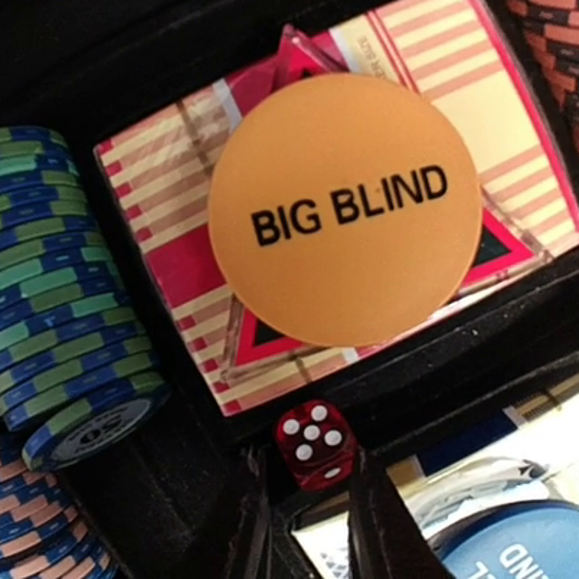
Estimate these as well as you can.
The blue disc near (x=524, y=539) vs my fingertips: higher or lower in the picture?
lower
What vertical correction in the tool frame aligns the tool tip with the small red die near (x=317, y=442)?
0.3 centimetres up
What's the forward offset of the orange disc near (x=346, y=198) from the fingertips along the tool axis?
about 1.5 centimetres
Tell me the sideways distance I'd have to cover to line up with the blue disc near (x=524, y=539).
4.8 centimetres to the right
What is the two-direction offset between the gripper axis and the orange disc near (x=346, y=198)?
0.6 centimetres to the right, 5.6 centimetres up
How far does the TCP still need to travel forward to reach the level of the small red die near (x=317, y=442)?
about 0.6 centimetres
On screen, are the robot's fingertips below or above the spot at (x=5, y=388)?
below
